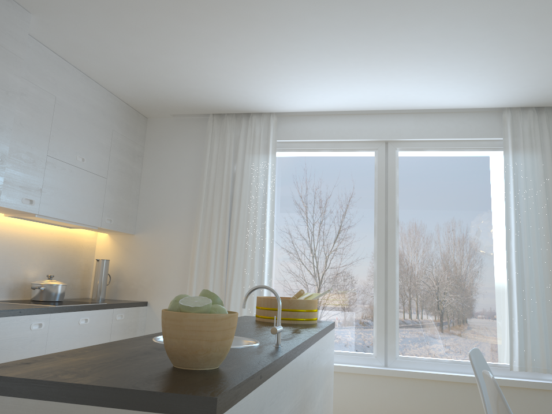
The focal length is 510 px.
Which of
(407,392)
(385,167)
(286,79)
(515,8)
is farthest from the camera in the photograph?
(385,167)

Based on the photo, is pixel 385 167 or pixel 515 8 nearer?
pixel 515 8

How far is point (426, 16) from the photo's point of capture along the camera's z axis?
2.85 metres

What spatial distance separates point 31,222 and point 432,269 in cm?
327

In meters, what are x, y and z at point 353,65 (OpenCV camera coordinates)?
(0.55, -1.00, 3.56)

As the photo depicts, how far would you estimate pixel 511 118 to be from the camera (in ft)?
13.9

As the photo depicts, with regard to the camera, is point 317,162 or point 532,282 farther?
point 317,162

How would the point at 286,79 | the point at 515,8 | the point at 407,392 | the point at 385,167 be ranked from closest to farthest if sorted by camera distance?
1. the point at 515,8
2. the point at 286,79
3. the point at 407,392
4. the point at 385,167

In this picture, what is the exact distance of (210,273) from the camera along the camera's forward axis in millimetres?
4544

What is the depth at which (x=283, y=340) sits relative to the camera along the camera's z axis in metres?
2.09

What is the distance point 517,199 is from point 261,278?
2.23 m

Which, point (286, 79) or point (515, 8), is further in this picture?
point (286, 79)

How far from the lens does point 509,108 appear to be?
4.26m

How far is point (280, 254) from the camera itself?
4.64 m

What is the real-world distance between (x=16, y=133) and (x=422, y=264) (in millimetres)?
3259

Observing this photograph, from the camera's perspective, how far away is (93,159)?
4123 millimetres

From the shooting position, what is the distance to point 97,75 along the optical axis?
398 centimetres

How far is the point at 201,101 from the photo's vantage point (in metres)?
4.45

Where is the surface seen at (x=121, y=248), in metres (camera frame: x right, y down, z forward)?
(-1.46, 0.39, 4.87)

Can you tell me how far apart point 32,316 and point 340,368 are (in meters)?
2.37

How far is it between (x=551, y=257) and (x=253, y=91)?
2.68 metres

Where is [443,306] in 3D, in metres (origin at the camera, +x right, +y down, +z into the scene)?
(1.38, 0.82, 4.29)

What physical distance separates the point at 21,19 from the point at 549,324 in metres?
4.20
